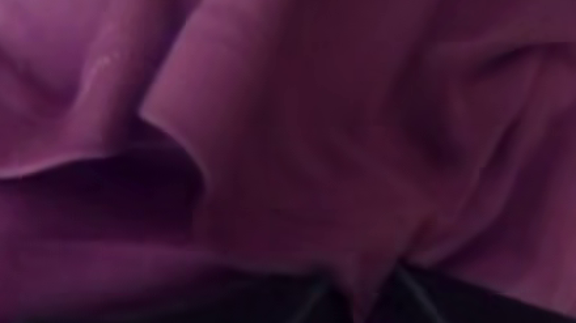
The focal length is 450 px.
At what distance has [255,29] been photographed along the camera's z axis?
0.093m

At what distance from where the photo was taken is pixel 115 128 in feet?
0.278

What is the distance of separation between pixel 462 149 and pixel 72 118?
107 mm

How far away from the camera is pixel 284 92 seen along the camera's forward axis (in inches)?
4.23

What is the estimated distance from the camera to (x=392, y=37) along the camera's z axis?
0.399 feet

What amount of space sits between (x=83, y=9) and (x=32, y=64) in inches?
0.61

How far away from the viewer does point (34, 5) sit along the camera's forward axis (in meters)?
0.078

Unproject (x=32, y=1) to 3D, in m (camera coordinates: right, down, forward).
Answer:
(-0.053, -0.031, 0.077)

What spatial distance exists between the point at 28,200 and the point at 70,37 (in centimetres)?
3.3

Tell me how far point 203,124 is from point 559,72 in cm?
13.3

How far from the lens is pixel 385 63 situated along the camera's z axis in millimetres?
122

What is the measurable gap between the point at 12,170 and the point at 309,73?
0.073 meters

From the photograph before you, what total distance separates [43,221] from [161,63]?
0.133 feet

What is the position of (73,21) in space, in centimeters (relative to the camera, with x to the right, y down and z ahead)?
(-4.4, -2.8, 8.2)

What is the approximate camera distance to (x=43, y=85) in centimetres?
8.3

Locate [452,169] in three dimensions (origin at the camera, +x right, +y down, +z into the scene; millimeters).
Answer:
(49, 2, 129)

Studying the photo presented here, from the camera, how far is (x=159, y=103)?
0.086 metres

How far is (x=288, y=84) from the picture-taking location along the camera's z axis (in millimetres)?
108
